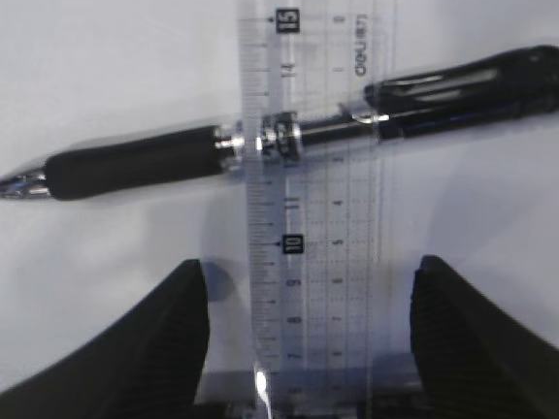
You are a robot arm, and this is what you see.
Operator: Sighting down the gripper, is the pen within 0.05 m of that line?
Robot: no
Operator: how far from the ruler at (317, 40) are the gripper tips right now
(Unit: meters)
Robot: 0.057 m
